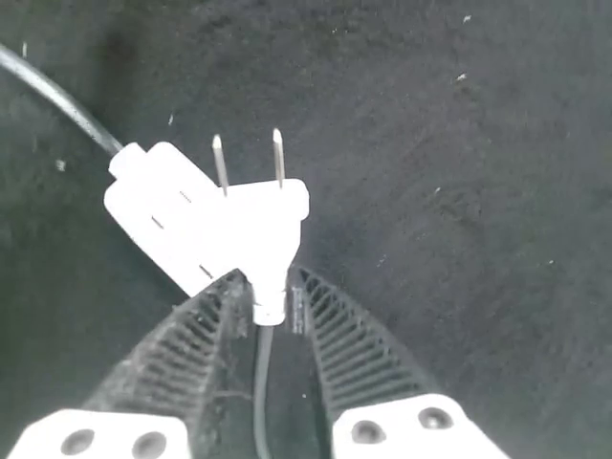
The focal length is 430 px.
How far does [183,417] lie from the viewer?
77 mm

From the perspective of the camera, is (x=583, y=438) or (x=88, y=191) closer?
(x=88, y=191)

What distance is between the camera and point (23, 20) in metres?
0.146

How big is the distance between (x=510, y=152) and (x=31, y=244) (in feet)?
0.590

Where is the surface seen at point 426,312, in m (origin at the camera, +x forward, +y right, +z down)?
(0.168, 0.048, 0.034)

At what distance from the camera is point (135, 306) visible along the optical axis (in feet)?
0.499

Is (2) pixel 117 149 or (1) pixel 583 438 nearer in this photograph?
(2) pixel 117 149

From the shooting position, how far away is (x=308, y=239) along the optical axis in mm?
161

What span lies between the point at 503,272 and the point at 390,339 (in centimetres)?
9.9

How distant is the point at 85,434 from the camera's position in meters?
0.072

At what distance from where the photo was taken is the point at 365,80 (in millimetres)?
165

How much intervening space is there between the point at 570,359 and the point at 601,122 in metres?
0.098

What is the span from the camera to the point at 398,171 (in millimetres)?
167

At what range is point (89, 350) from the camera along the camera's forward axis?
150mm

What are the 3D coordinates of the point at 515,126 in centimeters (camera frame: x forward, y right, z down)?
(17.4, 8.6, -3.9)

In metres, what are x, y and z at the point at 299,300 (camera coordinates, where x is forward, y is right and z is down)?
(0.113, 0.000, 0.020)

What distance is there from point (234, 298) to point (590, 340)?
0.513 feet

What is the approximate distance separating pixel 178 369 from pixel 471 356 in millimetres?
127

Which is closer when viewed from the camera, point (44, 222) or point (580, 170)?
point (44, 222)

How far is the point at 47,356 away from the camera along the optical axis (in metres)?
0.148

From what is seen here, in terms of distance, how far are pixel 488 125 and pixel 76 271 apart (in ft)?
0.532
